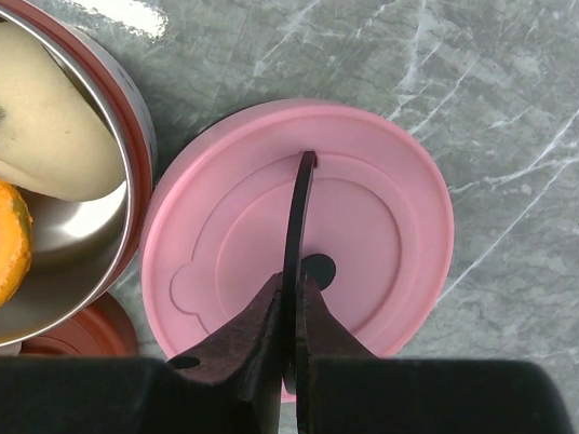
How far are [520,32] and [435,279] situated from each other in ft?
0.516

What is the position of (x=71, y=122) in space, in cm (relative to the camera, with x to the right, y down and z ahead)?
(-6.1, -2.6, 12.2)

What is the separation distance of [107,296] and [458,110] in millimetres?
215

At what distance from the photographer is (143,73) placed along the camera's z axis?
198 mm

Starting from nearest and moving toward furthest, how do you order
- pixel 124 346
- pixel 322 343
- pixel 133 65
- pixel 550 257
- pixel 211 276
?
1. pixel 322 343
2. pixel 211 276
3. pixel 133 65
4. pixel 124 346
5. pixel 550 257

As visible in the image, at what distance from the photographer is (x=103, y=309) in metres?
0.214

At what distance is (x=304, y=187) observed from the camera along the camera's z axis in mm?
129

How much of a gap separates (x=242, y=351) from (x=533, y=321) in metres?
0.296

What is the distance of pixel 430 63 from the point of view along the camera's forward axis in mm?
225

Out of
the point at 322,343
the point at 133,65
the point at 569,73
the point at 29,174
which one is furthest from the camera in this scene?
the point at 569,73

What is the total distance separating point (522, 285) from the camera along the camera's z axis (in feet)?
0.946

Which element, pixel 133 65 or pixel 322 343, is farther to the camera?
pixel 133 65

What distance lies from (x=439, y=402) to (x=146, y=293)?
0.411 ft

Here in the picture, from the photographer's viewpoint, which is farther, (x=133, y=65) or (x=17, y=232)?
(x=133, y=65)

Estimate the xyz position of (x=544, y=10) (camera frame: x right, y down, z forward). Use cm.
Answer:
(14.0, -11.4, 23.0)

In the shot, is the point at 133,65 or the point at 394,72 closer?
the point at 133,65

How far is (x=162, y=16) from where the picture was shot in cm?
19.3

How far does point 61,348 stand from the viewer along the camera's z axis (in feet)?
0.703

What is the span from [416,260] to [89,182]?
118 mm

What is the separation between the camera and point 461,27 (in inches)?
8.77

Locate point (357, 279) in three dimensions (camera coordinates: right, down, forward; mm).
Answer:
(26, 24, 163)

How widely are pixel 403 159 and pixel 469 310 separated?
187 mm

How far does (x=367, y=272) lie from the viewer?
16.2 cm
